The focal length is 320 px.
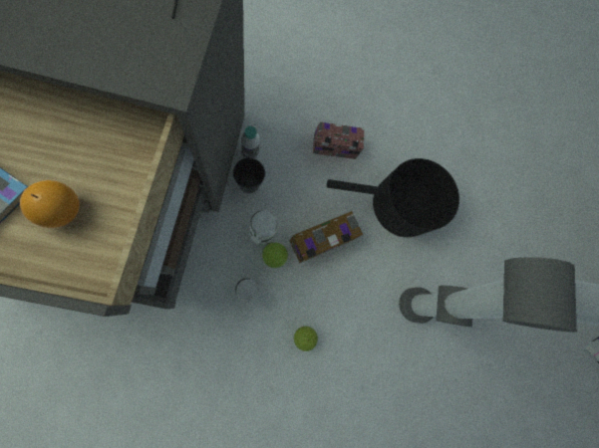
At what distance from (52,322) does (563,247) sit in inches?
56.90

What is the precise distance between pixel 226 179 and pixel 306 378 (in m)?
0.564

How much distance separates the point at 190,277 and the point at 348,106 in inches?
27.44

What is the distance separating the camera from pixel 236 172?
0.851 metres

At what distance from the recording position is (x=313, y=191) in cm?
93.1

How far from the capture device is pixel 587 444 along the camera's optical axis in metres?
0.886

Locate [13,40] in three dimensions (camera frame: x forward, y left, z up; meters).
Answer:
(0.394, 0.357, 0.229)

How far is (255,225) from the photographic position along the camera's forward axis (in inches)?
29.81

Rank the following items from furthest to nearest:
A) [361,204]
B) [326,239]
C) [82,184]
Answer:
[361,204] > [326,239] > [82,184]

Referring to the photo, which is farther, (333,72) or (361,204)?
(333,72)

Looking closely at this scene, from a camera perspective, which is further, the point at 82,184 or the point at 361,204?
the point at 361,204

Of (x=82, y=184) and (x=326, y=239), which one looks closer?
(x=82, y=184)

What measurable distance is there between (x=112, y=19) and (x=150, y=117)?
0.130m

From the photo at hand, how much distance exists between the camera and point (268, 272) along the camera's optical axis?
858mm

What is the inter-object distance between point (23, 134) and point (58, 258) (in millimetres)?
193

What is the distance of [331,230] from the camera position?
82.5 cm

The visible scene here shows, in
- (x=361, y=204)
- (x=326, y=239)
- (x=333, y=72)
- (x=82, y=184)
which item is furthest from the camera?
(x=333, y=72)

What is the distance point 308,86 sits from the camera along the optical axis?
1011 mm

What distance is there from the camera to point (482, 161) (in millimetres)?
1047

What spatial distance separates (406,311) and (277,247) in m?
0.382

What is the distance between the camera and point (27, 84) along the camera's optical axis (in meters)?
0.476

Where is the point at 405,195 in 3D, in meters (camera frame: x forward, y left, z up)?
(0.970, -0.316, 0.085)

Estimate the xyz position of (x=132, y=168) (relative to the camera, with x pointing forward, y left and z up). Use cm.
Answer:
(47.1, 24.8, 8.2)
